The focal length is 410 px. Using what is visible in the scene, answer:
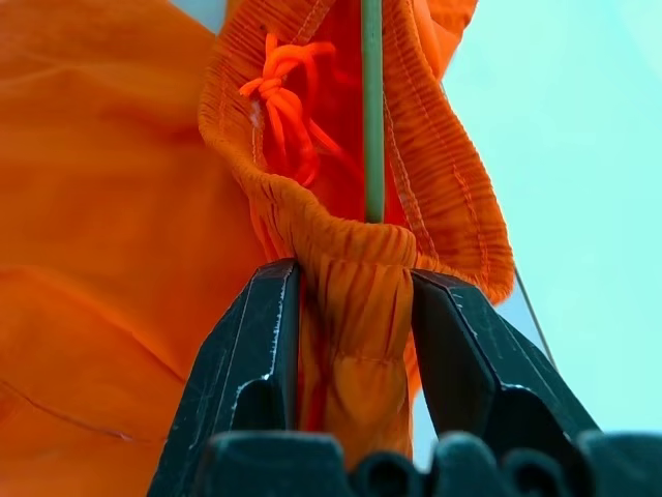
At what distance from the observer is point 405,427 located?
0.295 ft

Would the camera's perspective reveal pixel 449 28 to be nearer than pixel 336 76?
No

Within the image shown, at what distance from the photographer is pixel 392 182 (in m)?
0.128

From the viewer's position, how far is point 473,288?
76 mm

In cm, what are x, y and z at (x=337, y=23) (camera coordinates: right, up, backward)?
(0.4, 7.7, -14.0)

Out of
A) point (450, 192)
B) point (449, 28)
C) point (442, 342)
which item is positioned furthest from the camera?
point (449, 28)

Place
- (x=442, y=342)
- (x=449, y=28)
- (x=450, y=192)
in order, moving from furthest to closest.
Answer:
(x=449, y=28) > (x=450, y=192) > (x=442, y=342)

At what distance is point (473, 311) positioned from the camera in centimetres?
7.1

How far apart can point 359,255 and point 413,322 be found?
2.1cm

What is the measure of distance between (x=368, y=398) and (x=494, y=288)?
5.5 centimetres

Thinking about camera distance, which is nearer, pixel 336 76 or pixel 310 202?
pixel 310 202

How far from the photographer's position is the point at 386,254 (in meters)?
0.083

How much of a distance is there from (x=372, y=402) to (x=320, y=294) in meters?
0.025

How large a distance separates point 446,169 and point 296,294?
0.066 m

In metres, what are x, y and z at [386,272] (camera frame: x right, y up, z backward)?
(0.012, -0.005, -0.084)

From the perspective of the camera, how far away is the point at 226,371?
0.061m

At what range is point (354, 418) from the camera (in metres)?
0.086

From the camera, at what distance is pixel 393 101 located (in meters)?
0.126

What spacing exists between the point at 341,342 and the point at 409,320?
0.015 metres

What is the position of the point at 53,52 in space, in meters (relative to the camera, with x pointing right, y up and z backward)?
(-0.128, 0.091, -0.189)

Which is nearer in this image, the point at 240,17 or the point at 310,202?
the point at 310,202

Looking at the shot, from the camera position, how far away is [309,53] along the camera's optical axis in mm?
139
